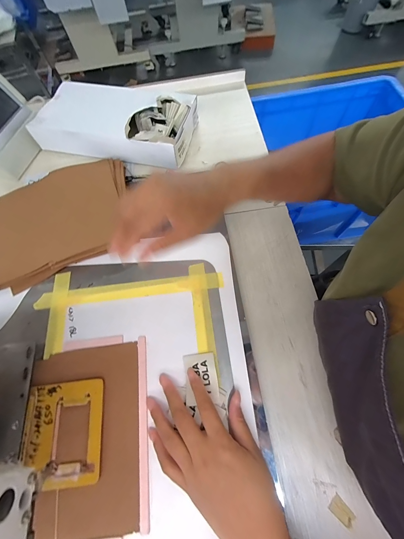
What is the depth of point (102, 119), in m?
0.424
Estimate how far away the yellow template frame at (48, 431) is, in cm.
26.7
